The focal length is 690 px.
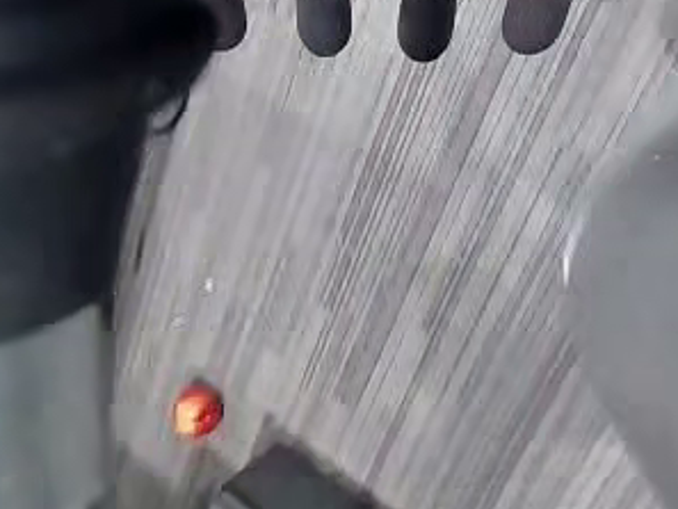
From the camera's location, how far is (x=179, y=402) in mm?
805

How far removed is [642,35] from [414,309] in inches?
12.23

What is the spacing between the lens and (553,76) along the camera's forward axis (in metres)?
0.57

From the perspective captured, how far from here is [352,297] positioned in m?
0.70

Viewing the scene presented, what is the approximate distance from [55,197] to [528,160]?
0.57 metres

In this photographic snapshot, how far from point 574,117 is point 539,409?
0.863ft

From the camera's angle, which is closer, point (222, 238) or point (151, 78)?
point (151, 78)

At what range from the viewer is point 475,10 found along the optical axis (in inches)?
22.64

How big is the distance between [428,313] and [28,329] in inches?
24.20

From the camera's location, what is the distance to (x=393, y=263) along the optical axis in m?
0.67

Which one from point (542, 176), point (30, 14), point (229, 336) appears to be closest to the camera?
point (30, 14)

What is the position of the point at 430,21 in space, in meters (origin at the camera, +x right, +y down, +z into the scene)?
(0.023, -0.058, 0.168)

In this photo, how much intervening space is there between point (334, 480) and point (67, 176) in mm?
744

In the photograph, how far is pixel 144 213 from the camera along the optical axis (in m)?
0.78

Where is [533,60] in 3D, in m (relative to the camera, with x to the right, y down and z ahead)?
(0.162, -0.162, 0.569)

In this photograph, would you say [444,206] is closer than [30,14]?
No

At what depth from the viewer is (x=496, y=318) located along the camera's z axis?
643mm

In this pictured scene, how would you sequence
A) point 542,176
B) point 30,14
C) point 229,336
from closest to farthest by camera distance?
point 30,14
point 542,176
point 229,336

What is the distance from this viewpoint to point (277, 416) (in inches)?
30.56

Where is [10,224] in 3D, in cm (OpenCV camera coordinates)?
(-2.9, -0.3, 6.0)

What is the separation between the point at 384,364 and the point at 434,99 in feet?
0.87

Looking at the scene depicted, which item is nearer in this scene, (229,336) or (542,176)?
(542,176)

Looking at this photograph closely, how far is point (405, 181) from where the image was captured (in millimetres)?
643
